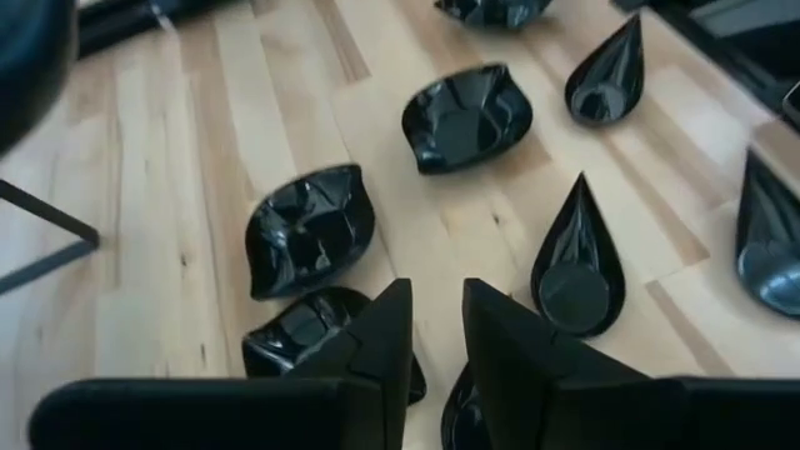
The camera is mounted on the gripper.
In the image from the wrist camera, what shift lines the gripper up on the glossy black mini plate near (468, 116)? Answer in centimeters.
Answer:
In the plane normal to the approach direction, the tool must move to align with the glossy black mini plate near (468, 116) by 3.7 centimetres right and 3.2 centimetres up.
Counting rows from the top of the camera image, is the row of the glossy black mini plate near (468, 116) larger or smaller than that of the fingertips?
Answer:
The row number is smaller for the glossy black mini plate near (468, 116).
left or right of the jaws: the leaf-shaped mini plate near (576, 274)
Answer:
To center on the leaf-shaped mini plate near (576, 274), the arm must translate right.
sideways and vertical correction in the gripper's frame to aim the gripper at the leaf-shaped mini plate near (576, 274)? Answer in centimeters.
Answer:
Aligning the claw with the leaf-shaped mini plate near (576, 274) in the gripper's frame takes 9.1 centimetres right and 5.0 centimetres down.
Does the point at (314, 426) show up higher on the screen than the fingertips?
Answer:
No.
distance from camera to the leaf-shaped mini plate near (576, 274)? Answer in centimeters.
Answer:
The picture puts the leaf-shaped mini plate near (576, 274) at a depth of 23.6 centimetres.
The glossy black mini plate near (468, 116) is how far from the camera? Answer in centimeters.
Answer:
The picture puts the glossy black mini plate near (468, 116) at a depth of 29.3 centimetres.
